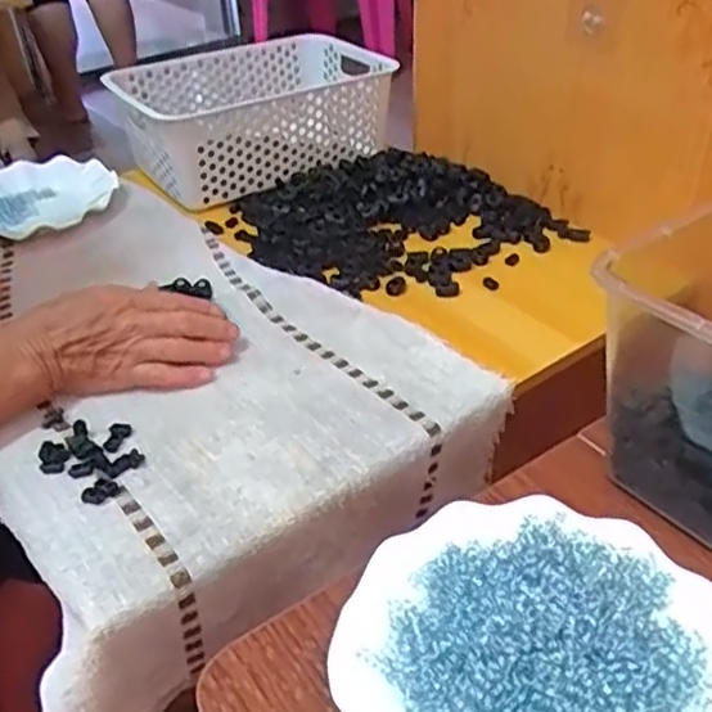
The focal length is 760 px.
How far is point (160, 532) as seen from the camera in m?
0.478

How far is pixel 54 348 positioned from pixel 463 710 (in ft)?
1.265

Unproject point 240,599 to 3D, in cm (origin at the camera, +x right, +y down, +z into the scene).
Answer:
(-7.5, 15.8, 49.2)

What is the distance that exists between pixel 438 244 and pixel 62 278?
37.2 centimetres

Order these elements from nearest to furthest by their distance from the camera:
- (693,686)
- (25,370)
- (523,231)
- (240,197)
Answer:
(693,686), (25,370), (523,231), (240,197)

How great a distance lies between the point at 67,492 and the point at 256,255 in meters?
0.317

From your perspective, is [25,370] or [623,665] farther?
[25,370]

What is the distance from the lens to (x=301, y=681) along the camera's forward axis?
369 millimetres

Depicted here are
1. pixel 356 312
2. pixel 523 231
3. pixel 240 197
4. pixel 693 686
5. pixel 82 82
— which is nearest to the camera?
pixel 693 686

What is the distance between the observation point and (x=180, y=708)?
0.777m

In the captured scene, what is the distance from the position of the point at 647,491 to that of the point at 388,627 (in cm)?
17.8

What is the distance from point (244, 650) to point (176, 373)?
26.1 cm

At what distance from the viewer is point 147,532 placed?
1.573 feet

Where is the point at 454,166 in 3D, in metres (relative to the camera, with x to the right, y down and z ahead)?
(0.110, -0.212, 0.849)

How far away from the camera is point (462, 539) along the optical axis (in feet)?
1.319

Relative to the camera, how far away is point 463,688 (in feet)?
1.106

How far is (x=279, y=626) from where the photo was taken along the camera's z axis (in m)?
0.392

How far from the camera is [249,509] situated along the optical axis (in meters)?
0.495

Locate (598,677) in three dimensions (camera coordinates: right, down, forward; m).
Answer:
(0.106, 0.141, 0.334)

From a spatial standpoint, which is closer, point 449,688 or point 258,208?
point 449,688

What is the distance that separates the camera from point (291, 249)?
739mm

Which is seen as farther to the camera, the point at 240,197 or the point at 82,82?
the point at 82,82

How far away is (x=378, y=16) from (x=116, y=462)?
204.5cm
